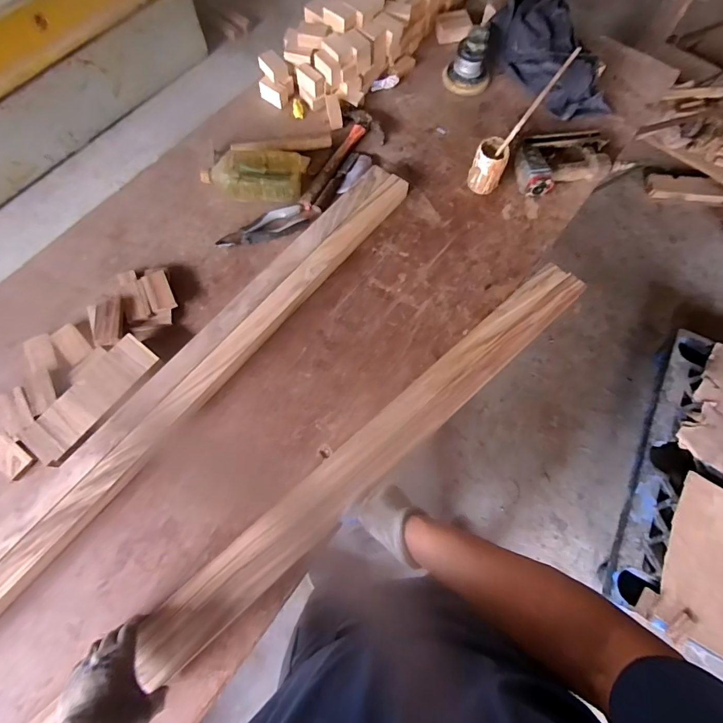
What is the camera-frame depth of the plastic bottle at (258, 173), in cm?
88.4
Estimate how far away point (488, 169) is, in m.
0.858
